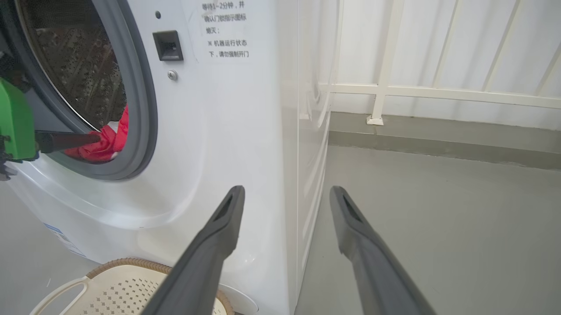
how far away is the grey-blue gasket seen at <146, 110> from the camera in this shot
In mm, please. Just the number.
210

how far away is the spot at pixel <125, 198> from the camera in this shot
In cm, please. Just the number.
32.0

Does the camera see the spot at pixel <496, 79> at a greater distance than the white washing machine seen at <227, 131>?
yes

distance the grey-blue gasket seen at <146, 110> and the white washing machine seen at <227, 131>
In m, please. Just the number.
0.098

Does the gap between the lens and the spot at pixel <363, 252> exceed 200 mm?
no

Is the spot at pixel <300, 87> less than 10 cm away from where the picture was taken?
no

